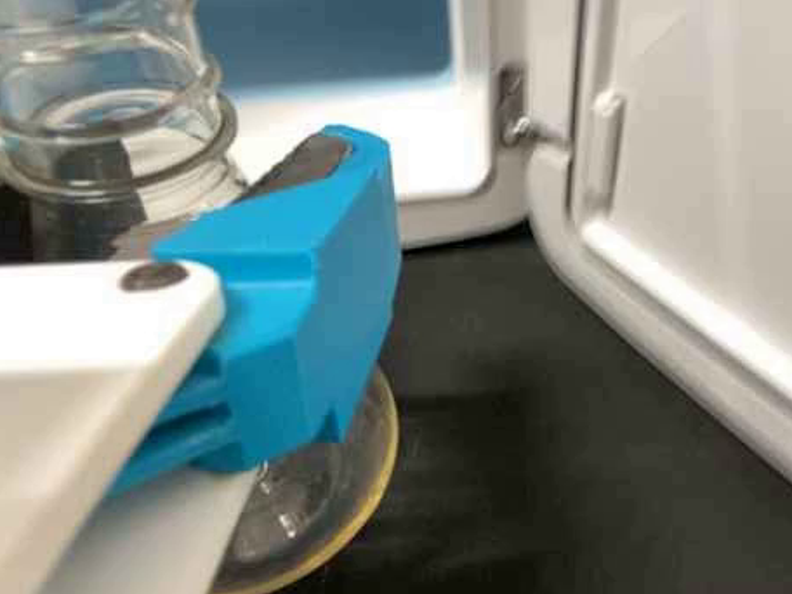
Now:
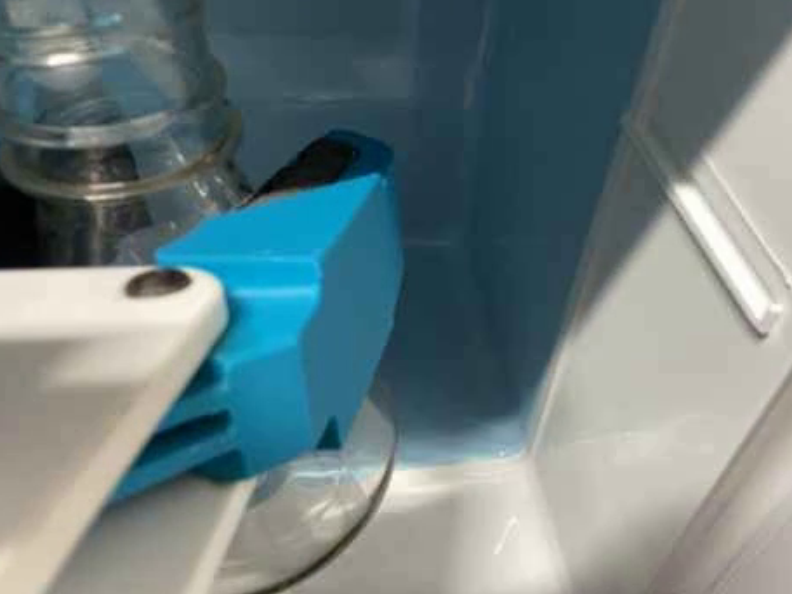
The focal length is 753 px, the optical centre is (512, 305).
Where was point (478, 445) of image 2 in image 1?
[421, 85]
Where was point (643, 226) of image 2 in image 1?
out of view
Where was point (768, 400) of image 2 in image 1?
out of view
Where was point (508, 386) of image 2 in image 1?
[447, 44]
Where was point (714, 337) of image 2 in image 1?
out of view
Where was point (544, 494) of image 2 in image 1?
[464, 92]
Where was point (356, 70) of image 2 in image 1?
out of view
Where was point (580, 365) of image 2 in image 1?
out of view
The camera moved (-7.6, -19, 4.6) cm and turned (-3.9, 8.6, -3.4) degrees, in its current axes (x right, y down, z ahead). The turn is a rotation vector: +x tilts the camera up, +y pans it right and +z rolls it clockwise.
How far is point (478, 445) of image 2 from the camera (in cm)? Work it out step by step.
Same point in image 1: (421, 85)
Lens distortion: small
Without the rotation = (421, 85) rotated by (3.9, -8.6, 3.4) degrees = (315, 12)
Parallax in y = 12 - 445 = -433 px
Pixels from centre = 12 - 305 = -293 px
Depth = (focal length * move down - pixels from centre * move ahead) / parallax = (753 * (-19) - (-293) * 4.6) / (-433) = (-14307 - (-1347.8)) / (-433) = -12959.2 / (-433) = 29.9 cm
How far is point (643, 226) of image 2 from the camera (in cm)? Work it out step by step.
Same point in image 1: out of view, so can't triangulate
Depth by eye: about 18.8 cm
